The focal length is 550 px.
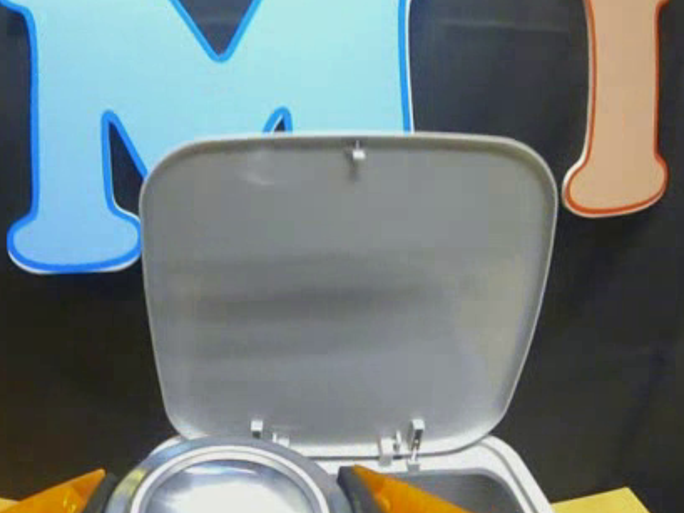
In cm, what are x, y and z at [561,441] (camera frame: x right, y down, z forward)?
(26.8, 24.1, 56.0)

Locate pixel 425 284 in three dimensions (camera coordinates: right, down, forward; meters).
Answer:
(0.040, 0.015, 0.251)

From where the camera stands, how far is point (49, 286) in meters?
0.402

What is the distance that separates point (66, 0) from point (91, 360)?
1.154ft

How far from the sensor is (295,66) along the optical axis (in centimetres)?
37.8

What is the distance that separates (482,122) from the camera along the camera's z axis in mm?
426

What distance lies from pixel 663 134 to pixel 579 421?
0.364 meters

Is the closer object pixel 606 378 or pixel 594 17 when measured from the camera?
pixel 594 17

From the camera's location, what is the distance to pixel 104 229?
1.258 ft

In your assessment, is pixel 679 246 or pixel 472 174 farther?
pixel 679 246

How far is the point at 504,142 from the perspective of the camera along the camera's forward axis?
224 mm

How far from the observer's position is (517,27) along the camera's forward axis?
41.0 cm

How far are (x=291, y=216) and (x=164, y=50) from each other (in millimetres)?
226

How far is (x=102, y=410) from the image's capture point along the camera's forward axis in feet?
1.471

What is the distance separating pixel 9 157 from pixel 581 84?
0.503 m

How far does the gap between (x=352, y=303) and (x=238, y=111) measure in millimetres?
208

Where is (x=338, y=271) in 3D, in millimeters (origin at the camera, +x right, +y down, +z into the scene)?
(-1, 8, 245)

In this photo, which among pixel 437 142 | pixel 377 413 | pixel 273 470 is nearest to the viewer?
pixel 273 470

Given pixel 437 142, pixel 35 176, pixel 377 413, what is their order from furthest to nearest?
1. pixel 35 176
2. pixel 377 413
3. pixel 437 142

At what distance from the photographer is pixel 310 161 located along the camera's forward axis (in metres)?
0.222

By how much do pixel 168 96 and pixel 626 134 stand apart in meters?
0.418

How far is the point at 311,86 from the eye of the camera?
1.258ft

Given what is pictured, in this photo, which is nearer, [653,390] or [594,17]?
[594,17]
